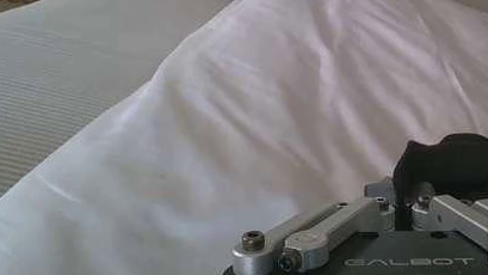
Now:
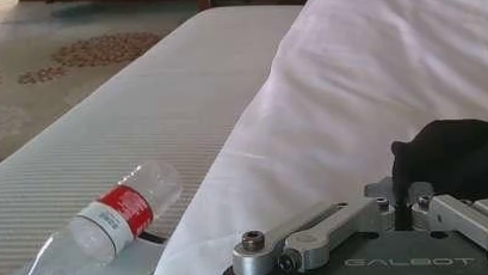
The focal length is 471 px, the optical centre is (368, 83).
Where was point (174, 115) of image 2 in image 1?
[34, 86]
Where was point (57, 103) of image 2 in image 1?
out of view
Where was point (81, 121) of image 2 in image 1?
out of view
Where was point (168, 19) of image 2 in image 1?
out of view
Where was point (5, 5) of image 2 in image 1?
out of view
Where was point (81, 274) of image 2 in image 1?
out of view
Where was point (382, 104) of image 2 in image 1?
[267, 151]
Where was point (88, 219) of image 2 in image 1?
out of view
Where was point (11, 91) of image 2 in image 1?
out of view
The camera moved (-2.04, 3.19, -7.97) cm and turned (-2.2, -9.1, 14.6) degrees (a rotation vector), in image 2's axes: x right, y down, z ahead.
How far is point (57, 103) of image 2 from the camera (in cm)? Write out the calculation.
Match in image 1: out of view, so can't triangulate
Depth by eye ~ 195.7 cm
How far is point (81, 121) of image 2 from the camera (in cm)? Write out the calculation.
Match in image 1: out of view, so can't triangulate
Depth by eye ~ 86.7 cm
